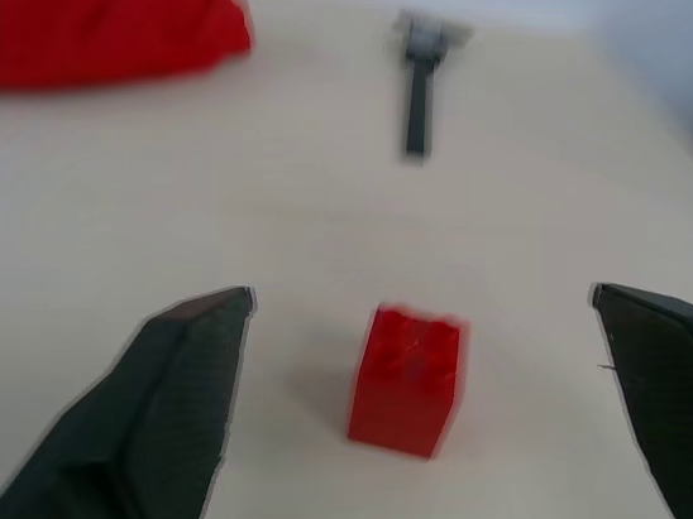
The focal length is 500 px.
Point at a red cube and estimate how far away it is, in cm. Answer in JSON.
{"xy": [411, 366], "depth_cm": 14.3}
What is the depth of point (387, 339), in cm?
14.9
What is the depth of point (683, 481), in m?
0.07
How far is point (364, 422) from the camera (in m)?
0.16
